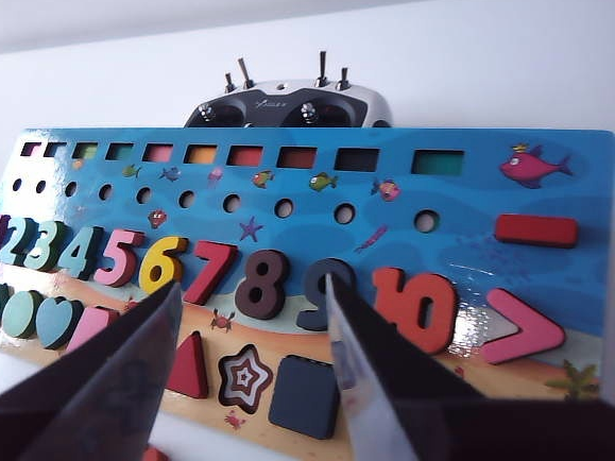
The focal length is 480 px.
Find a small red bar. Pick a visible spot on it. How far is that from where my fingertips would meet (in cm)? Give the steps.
Where the fingertips would meet: pixel (252, 290), depth ~ 13.7 cm
Small red bar: pixel (528, 229), depth ~ 21.8 cm
Forward = object depth - fingertip depth = 21.8 - 13.7 = 8.1 cm
Right of the fingertips ~ 11.9 cm
Down from the fingertips ~ -1.3 cm
Distance = sqrt(forward**2 + right**2 + down**2) = sqrt(8.1**2 + 11.9**2 + (-1.3)**2) = 14.5 cm
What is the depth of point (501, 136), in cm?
24.4
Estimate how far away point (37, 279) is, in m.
0.357
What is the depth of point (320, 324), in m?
0.245
